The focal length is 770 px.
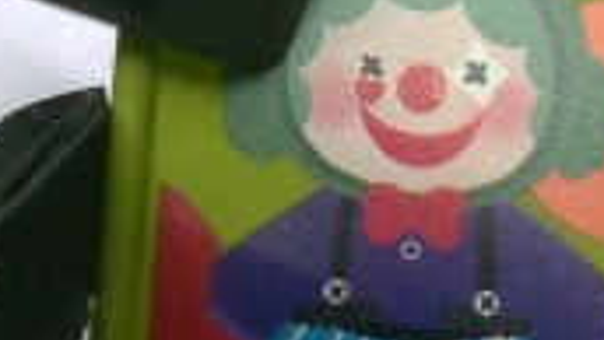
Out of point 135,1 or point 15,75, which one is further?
point 15,75

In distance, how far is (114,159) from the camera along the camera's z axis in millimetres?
84

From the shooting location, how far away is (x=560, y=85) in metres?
0.08

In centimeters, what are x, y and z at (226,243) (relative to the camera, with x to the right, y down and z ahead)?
(-0.8, 0.8, 8.4)

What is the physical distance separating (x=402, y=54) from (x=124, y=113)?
3.1 centimetres

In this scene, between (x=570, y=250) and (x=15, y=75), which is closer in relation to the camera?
(x=570, y=250)

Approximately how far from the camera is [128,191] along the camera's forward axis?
8.4 centimetres

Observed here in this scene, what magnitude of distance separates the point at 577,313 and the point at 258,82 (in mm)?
41

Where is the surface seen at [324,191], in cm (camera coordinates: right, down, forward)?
(0.3, 0.2, 8.3)

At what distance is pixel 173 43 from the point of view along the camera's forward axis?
0.09m

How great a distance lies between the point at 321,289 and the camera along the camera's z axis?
8.2 centimetres

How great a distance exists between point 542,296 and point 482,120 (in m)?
0.02

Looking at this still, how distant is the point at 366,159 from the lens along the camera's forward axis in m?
0.08

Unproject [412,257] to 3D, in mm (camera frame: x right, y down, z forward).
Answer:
(12, 9, 82)

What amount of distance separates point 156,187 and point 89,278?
0.47 inches

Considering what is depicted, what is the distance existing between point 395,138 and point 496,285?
0.061 ft

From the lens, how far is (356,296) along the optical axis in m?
0.08

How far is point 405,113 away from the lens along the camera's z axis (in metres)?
0.08

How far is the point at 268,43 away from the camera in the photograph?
0.267 feet

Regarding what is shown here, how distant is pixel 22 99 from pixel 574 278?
290mm
